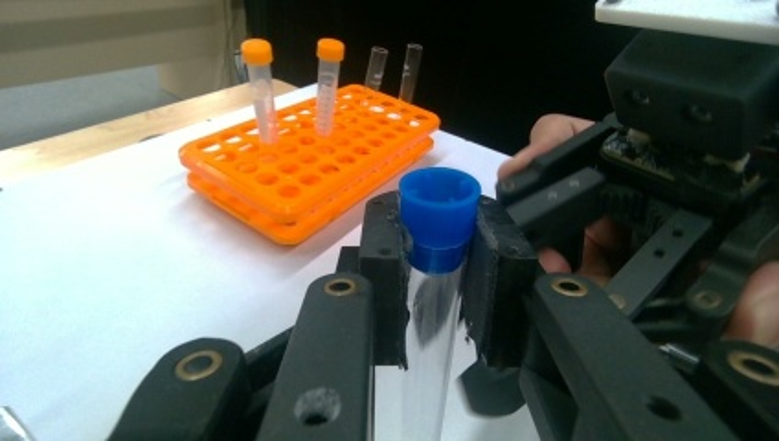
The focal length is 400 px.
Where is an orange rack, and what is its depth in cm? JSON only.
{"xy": [285, 184], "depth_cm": 29.8}
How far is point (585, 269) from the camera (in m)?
0.18
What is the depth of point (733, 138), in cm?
11.1
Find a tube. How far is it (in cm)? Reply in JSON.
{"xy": [256, 48], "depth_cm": 28.4}
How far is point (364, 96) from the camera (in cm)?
45.4
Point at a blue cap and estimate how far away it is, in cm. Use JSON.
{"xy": [440, 190], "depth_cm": 9.8}
